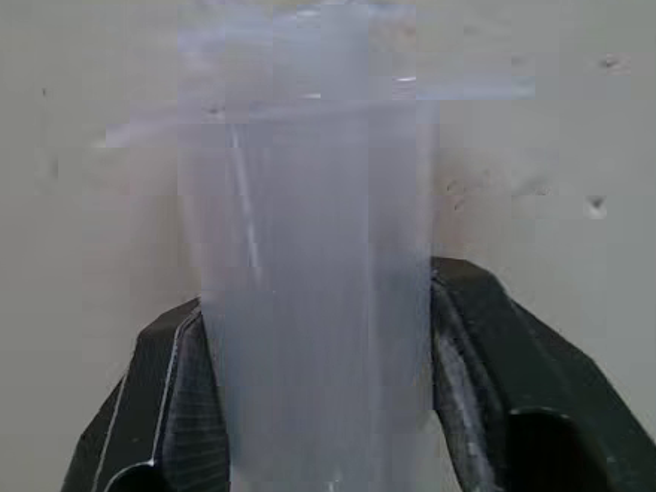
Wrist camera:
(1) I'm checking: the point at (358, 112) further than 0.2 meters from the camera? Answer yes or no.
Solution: No.
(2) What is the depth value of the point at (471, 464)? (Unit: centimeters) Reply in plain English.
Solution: The camera is separated from the point at (471, 464) by 7.1 centimeters.
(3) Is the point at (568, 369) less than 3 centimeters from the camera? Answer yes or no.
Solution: No.
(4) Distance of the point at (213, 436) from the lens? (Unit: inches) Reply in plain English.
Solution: The point at (213, 436) appears at a camera distance of 3.1 inches.
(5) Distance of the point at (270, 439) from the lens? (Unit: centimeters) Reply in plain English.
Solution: In camera coordinates, the point at (270, 439) has a depth of 8.5 centimeters.
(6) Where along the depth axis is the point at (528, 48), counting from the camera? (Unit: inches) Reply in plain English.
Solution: The camera sees the point at (528, 48) at a depth of 4.0 inches.
